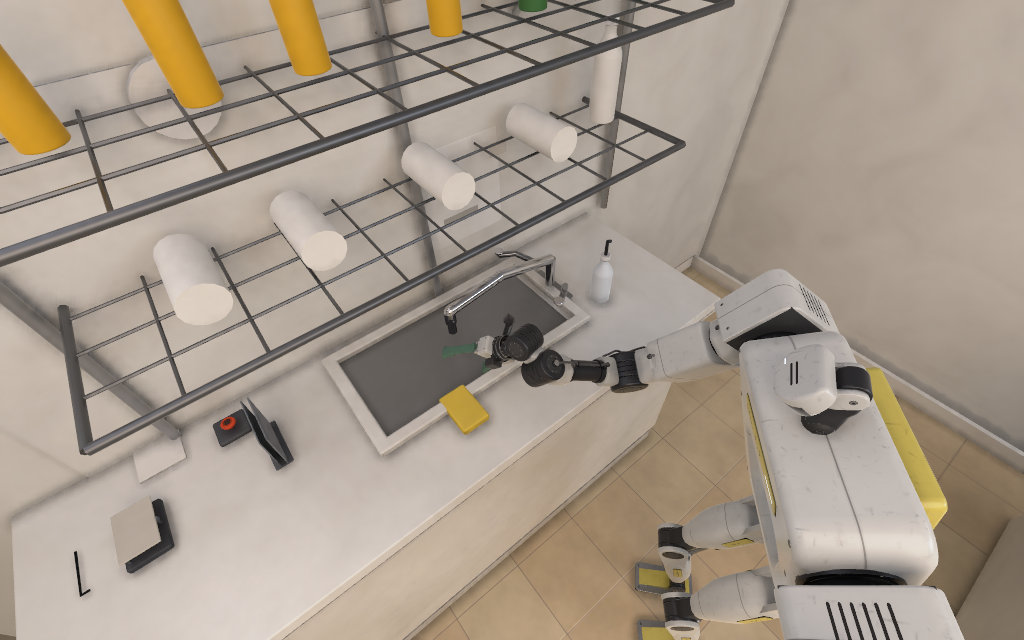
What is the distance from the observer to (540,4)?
41.49 inches

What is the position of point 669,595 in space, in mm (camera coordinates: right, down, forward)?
(474, 829, 1387)

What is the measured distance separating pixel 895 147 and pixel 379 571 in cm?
258.2

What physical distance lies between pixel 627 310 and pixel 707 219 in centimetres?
162.0

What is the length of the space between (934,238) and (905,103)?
60.5 centimetres

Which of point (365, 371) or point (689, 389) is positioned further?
point (689, 389)

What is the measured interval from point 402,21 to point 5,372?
1.175m

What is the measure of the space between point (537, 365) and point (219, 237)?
82.6 cm

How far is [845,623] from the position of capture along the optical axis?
0.572 meters

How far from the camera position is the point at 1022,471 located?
83.91 inches

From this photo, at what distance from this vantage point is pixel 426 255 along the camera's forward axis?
154.1 centimetres

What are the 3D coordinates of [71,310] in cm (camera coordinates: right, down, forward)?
(-96.4, -2.1, 100.9)

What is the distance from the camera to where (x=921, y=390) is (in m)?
2.405

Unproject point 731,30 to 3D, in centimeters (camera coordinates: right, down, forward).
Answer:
(90.8, -119.8, 190.8)

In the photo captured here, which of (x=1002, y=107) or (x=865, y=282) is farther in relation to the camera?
(x=865, y=282)

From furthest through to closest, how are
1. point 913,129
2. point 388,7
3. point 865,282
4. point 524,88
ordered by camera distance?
1. point 865,282
2. point 913,129
3. point 524,88
4. point 388,7

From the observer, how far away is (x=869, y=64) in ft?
6.334

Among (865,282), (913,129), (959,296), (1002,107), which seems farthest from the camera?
(865,282)

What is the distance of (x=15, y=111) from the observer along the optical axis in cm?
64.3

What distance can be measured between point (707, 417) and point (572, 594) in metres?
1.102

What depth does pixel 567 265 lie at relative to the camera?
69.98 inches

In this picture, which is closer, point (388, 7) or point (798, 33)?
point (388, 7)

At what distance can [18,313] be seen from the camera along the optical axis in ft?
3.027
